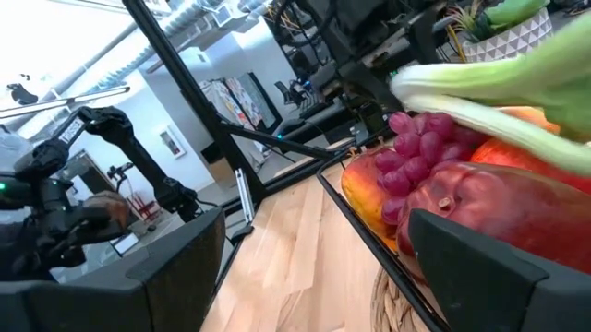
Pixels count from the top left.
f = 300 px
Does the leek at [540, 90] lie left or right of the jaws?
Right
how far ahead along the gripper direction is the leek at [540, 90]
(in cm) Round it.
7 centimetres
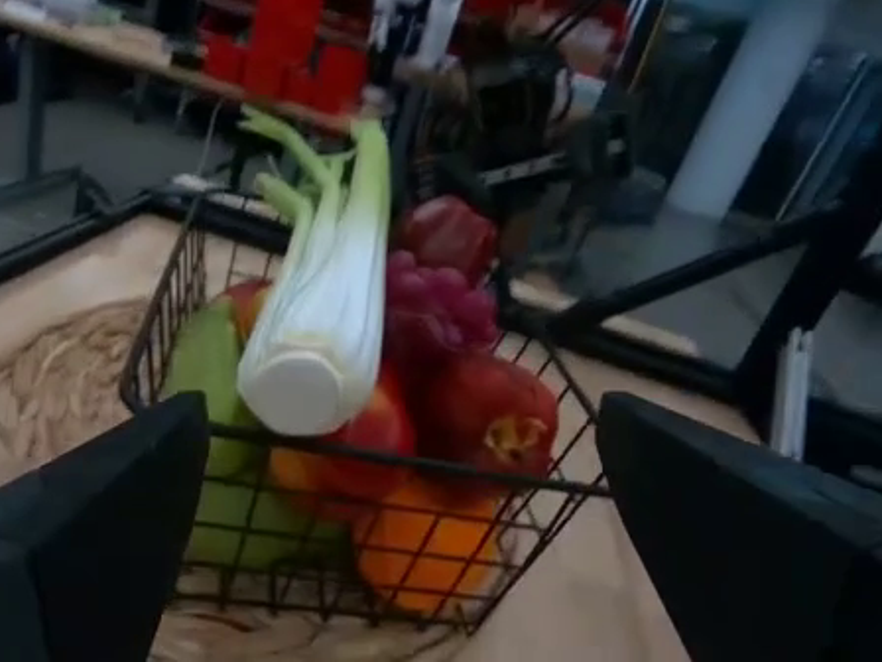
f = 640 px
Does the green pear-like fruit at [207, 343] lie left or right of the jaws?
Left
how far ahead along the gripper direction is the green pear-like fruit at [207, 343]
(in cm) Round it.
21 centimetres
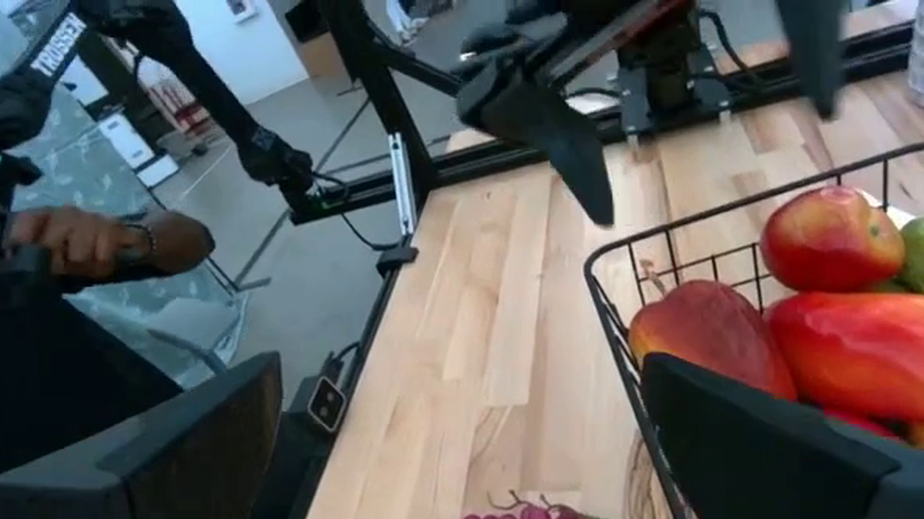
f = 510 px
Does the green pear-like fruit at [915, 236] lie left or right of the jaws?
Right
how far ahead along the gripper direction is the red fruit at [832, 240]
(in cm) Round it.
17 centimetres
